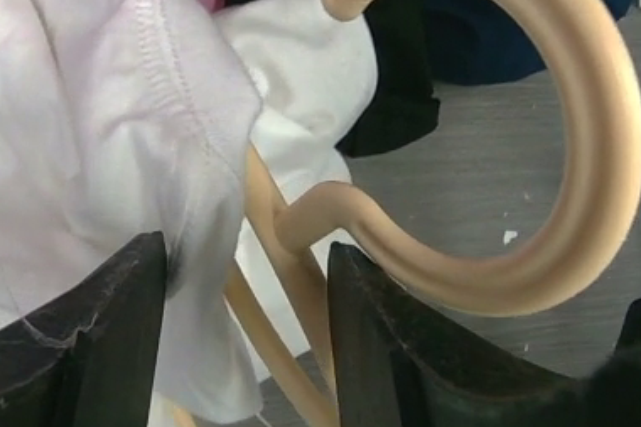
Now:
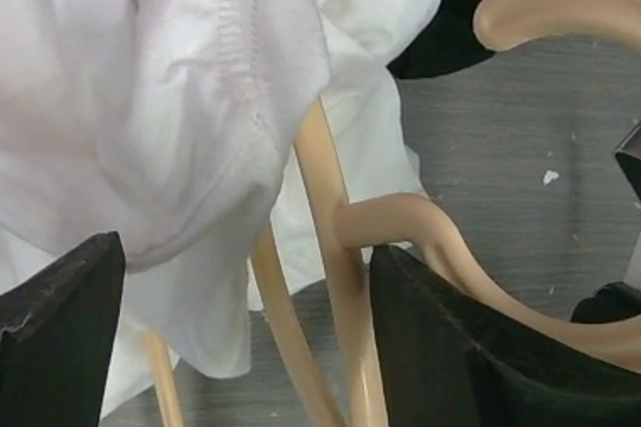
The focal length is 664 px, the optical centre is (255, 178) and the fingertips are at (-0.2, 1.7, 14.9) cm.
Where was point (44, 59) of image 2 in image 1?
[1, 159]
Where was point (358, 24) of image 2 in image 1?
[301, 111]
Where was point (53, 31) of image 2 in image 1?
[0, 127]
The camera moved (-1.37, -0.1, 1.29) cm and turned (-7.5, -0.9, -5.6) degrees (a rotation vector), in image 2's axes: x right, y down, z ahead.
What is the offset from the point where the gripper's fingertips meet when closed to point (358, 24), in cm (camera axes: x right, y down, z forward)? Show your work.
Match in image 1: (301, 111)
Lens distortion: small
Corrected for the turn = (301, 111) rotated by (7.5, 0.9, 5.6) degrees = (323, 27)
Disparity in x = 323 - 358 = -35 px
Pixels from centre = 323 - 255 = 68 px
Depth = (focal length * move right - pixels from centre * move ahead) / disparity = (664 * (-1.37) - 68 * 1.29) / (-35) = (-909.68 - 87.72) / (-35) = -997.4 / (-35) = 28.5 cm
Right of the camera = (x - centre x) * depth / focal length = (358 - 255) * 28.5 / 664 = 4.4 cm
Down from the camera = (y - centre y) * depth / focal length = (24 - 178) * 28.5 / 664 = -6.6 cm
Offset = (right, down, depth) - fingertips = (4.4, -6.6, 28.5) - (-0.2, 1.7, 14.9) = (4.6, -8.3, 13.6) cm
If I closed now, would that point be between the fingertips? no
